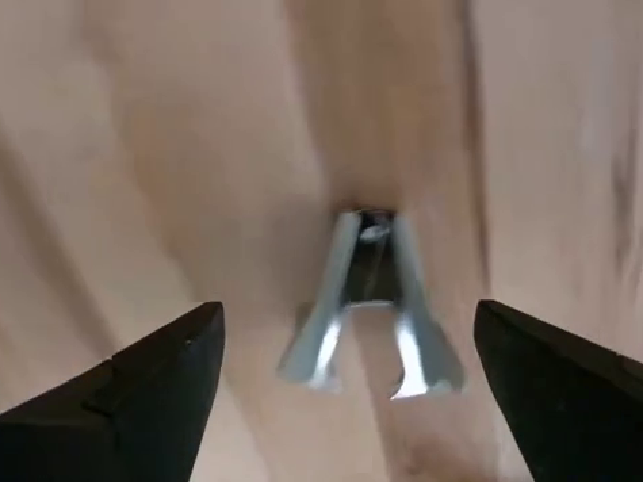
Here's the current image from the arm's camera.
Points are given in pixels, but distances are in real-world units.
The Euclidean distance from point (236,68) to point (390,276) measures 71 mm.
From the look of it, point (91,308) is 155 mm from the camera.
Point (390,276) appears at a camera distance of 129 mm.
Seen from the camera, of point (41,368) and point (368,37) the further one is point (41,368).
Point (236,68) is at a depth of 113 mm.
The distance from the camera to point (599,328) is 141 mm.
